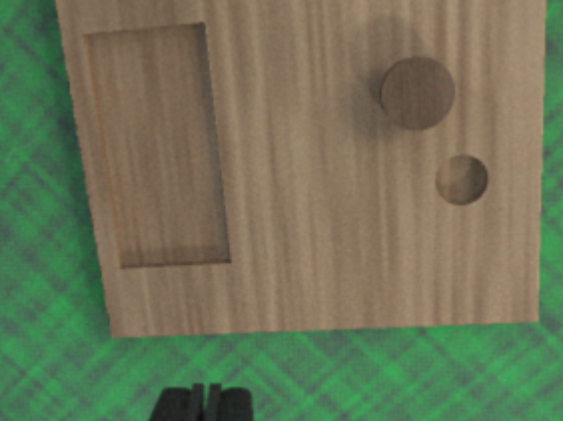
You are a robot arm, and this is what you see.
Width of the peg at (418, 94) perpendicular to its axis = 17 millimetres
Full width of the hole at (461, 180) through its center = 13 millimetres
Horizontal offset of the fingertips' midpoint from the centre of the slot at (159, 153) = 41 millimetres
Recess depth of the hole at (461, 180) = 4 millimetres
